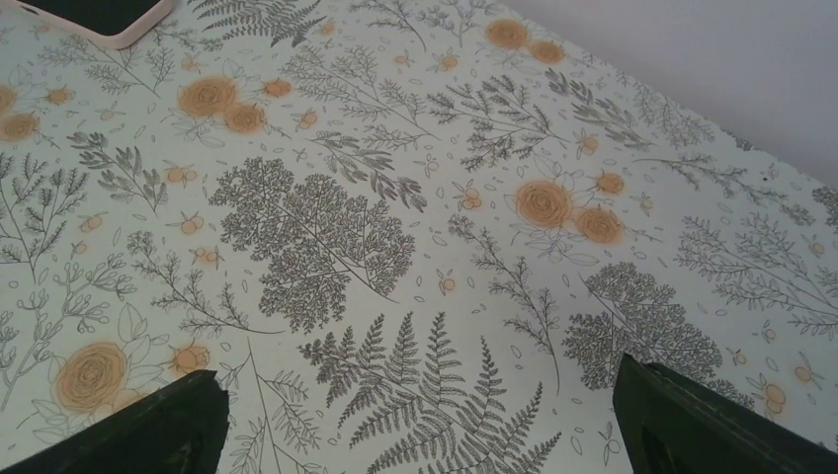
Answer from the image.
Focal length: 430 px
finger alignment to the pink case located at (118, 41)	272 mm to the left, 71 mm up
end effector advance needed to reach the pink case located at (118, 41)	322 mm
